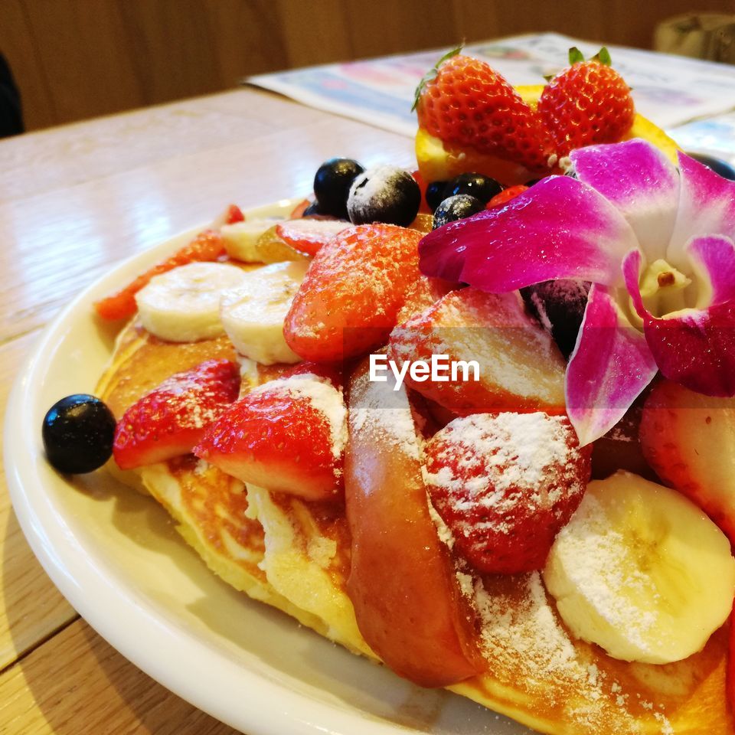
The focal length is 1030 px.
depth to the blueberry at (79, 434) ... 20.4 cm
the apple slice at (400, 548) depth (from camera) ... 16.3 cm
the banana slice at (642, 570) distance from viewpoint ... 17.2 cm
lens-to-point at (295, 451) distance ... 17.8 cm
the point at (546, 236) distance to camera ... 17.6 cm
